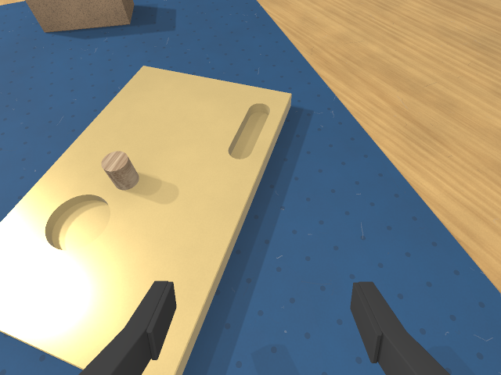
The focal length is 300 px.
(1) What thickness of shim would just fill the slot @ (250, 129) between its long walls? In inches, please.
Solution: 0.6 inches
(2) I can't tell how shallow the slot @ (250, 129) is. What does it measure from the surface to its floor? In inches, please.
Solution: 0.3 inches
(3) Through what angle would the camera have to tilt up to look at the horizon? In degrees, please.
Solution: 55°
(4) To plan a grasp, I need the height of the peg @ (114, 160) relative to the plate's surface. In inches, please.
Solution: 0.7 inches
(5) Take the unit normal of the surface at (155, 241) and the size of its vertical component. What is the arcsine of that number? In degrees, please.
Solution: 90°
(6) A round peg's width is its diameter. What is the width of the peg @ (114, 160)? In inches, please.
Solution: 0.6 inches
